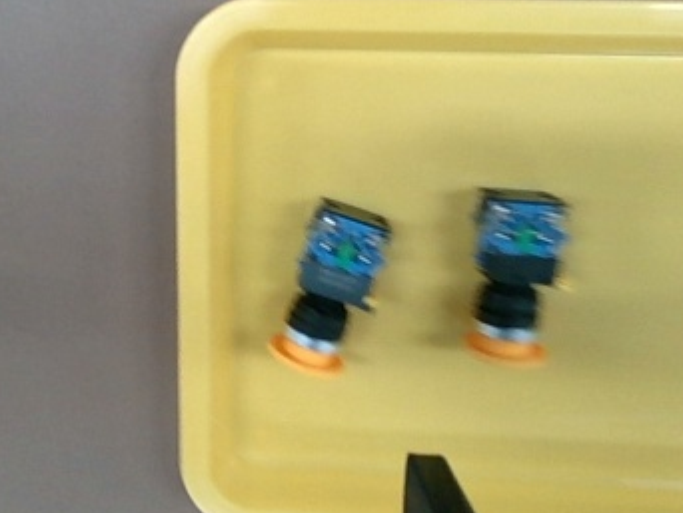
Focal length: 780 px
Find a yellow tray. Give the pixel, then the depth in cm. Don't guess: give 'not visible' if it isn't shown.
x=254, y=70, 36 cm
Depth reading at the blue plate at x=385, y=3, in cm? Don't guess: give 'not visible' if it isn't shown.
not visible
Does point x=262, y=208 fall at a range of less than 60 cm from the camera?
Yes.
